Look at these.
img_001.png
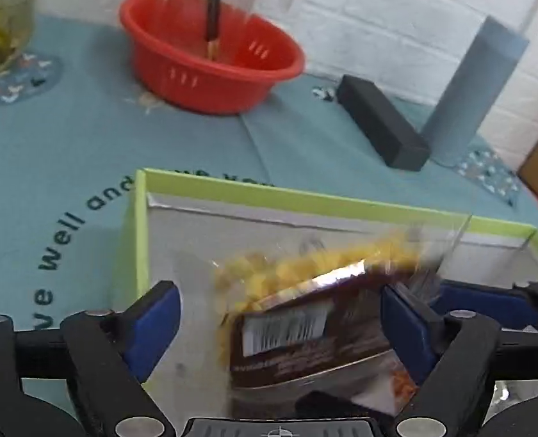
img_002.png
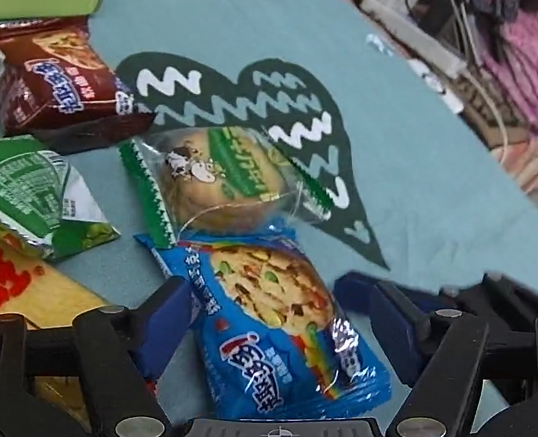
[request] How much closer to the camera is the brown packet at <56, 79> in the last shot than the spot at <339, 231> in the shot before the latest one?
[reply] 3.5 inches.
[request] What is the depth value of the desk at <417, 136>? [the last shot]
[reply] Roughly 13.2 inches.
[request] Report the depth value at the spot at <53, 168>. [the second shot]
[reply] Roughly 5.6 inches.
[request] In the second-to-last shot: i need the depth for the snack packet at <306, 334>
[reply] Roughly 5.7 inches.
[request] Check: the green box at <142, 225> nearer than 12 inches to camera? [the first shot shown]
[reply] Yes.
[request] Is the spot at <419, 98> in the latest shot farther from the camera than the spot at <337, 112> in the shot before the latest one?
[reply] No.
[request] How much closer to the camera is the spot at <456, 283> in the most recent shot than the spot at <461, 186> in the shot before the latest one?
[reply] 10.9 inches.
